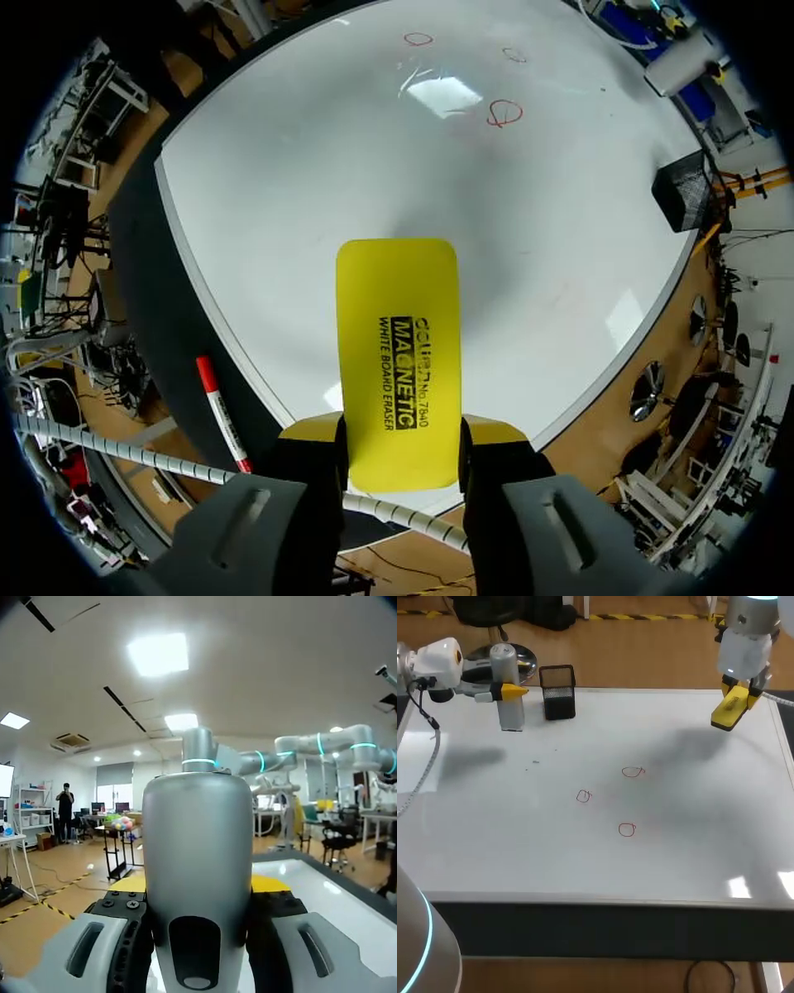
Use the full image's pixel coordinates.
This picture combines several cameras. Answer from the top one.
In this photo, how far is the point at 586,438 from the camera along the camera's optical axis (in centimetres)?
21.3

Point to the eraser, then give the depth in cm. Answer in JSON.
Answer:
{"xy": [398, 354], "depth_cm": 9.2}

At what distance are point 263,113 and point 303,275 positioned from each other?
0.646 ft

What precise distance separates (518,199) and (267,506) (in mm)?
246

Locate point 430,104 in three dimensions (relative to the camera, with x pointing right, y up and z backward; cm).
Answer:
(2.6, 18.9, -19.5)

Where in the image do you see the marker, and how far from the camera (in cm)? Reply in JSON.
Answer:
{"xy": [219, 409], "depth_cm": 20.2}

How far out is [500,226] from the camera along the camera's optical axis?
198 mm

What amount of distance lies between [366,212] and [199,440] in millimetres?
326

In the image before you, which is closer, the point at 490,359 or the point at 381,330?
the point at 381,330

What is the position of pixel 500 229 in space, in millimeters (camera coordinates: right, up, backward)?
(79, 61, -198)

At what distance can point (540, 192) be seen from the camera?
196mm

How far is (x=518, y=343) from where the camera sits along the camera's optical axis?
0.656ft

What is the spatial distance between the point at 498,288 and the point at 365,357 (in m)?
0.14

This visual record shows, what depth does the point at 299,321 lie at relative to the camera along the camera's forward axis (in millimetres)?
202

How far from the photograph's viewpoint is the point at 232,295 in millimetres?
203

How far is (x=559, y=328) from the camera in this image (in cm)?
19.9

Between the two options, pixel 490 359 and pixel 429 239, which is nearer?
pixel 429 239

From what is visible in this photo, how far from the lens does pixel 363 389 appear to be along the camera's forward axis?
0.09 metres

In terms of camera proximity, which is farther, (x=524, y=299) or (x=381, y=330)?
(x=524, y=299)
